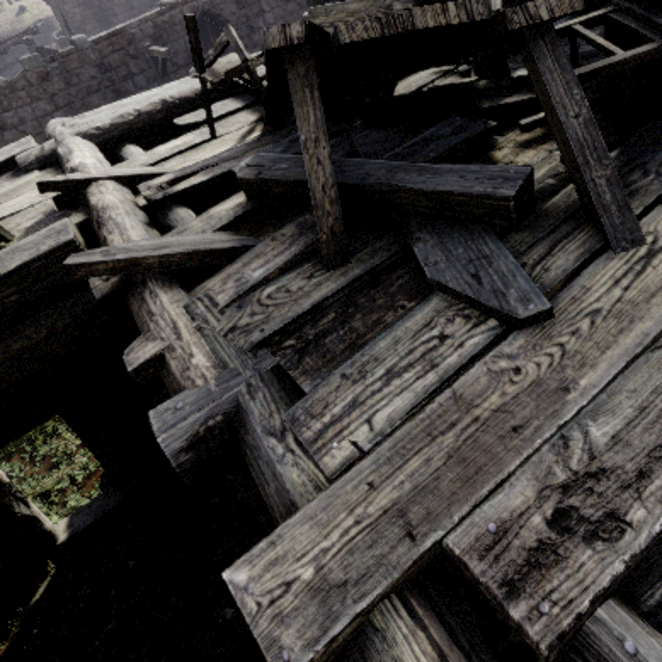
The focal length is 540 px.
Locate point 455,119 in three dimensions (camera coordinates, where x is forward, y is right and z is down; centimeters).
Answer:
(340, 82, -138)

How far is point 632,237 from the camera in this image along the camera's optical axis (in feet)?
7.18

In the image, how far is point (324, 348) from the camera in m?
2.43

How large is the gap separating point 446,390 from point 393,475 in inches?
14.4

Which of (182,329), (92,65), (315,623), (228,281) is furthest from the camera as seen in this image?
(92,65)

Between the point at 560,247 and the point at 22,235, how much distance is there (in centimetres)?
398

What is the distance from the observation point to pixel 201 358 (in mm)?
2607

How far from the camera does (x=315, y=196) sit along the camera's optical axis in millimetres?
2647

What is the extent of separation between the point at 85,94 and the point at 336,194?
1634 centimetres

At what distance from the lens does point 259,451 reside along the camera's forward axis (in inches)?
87.5

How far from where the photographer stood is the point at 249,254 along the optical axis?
3123 millimetres

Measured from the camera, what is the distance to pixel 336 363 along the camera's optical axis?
7.67 ft

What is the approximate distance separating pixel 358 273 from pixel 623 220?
1.20 meters

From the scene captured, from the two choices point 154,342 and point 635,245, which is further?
point 154,342

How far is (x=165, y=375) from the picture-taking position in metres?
2.77

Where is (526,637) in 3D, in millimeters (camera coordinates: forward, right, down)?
(1464, 490, 750)

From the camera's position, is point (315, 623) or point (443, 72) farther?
point (443, 72)

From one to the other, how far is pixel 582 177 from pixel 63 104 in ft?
56.3

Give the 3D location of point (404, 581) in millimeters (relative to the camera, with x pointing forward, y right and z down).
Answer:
(1725, 219, 726)

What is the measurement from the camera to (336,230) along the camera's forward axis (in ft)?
8.90

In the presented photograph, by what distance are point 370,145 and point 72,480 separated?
897cm

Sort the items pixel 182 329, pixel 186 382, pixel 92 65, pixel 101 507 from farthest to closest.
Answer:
1. pixel 92 65
2. pixel 101 507
3. pixel 182 329
4. pixel 186 382

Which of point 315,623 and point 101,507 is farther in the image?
point 101,507
